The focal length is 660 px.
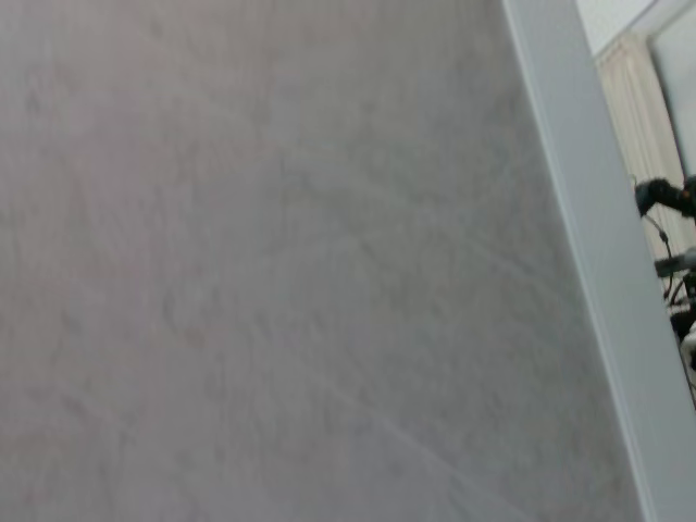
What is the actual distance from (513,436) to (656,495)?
11.7cm

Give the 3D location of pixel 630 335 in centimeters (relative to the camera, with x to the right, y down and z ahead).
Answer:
(20.7, 5.5, 50.0)

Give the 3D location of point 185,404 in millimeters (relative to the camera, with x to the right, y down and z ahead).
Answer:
(-120, 100, 466)

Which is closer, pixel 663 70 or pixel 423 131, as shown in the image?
pixel 423 131

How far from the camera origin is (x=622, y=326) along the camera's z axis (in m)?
0.500

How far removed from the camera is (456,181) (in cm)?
50.1

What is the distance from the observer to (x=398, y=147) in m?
0.499

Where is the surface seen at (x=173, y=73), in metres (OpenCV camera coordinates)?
(-0.135, -0.141, 0.494)

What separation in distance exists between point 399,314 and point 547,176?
157 millimetres

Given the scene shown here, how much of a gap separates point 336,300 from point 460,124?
16.5 cm

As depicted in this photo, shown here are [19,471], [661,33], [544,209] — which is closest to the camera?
[19,471]

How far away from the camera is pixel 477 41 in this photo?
0.515m

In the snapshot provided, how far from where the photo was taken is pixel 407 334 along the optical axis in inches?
19.14

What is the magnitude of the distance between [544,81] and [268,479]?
1.176 feet

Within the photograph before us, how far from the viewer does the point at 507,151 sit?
50.7 cm

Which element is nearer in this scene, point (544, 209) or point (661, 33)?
point (544, 209)

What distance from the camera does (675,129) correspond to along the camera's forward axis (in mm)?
2286

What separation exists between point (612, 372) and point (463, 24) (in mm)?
290

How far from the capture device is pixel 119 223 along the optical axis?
47.5cm

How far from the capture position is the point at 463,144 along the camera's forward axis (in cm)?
50.4

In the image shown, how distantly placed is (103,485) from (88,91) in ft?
0.921

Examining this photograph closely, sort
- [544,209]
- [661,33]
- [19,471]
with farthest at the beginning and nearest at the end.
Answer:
[661,33] → [544,209] → [19,471]
